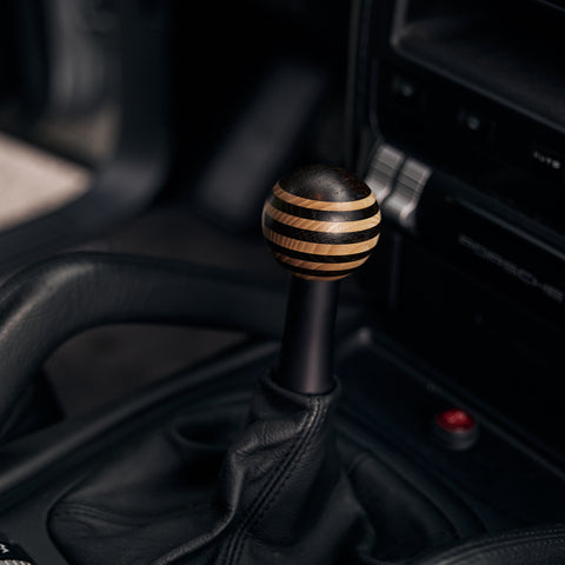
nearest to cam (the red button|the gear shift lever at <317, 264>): the gear shift lever
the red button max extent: 21 millimetres
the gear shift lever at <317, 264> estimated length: 93 millimetres
